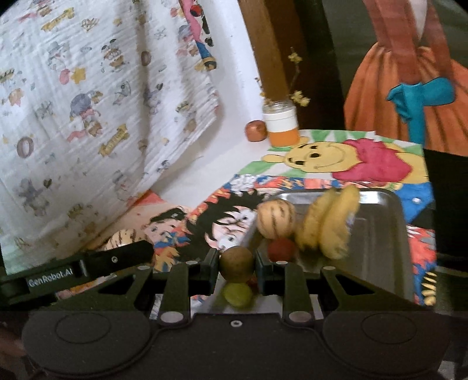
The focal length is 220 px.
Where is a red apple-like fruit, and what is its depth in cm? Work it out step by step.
Position in the image: (256, 131)
Edges: (253, 120), (258, 142)
Span in the image = sqrt((258 - 253)**2 + (142 - 120)**2) = 23 px
Physical span ~ 6.2 cm
Depth = focal length * physical span / span in the image = 220 * 6.2 / 23 = 59.3 cm
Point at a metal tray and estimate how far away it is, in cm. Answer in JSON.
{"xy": [377, 234], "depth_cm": 21.9}
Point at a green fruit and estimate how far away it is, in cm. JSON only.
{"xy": [237, 294], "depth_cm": 20.2}
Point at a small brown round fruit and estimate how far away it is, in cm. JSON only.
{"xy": [236, 264], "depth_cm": 12.7}
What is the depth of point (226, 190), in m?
0.411
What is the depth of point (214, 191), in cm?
42.8
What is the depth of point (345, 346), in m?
0.040
